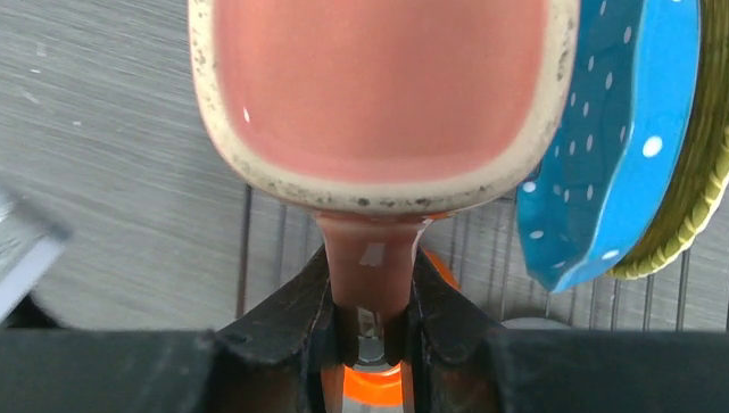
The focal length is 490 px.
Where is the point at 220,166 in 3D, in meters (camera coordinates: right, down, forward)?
(-0.111, -0.031, 0.384)

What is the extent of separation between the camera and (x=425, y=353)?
0.218 ft

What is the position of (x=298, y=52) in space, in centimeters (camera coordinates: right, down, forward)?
(-1.1, -2.5, 7.9)

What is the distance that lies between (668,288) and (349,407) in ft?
0.819

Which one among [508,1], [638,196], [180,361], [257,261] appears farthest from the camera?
[257,261]

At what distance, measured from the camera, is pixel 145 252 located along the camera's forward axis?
393mm

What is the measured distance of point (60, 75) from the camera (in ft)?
1.305

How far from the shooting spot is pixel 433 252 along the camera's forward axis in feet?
1.196

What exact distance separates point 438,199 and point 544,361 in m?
0.051

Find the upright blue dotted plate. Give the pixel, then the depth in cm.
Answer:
[609,112], 17.6 cm

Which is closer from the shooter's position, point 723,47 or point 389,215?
point 389,215

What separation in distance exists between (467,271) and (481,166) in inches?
11.45

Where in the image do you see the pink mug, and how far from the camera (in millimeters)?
[381,43], 78 millimeters

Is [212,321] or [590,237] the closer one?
[590,237]

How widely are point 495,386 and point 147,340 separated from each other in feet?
0.085

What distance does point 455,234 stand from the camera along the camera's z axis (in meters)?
0.362

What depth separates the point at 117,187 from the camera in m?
0.394

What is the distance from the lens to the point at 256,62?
0.080 m

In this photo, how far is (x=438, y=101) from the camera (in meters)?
0.080
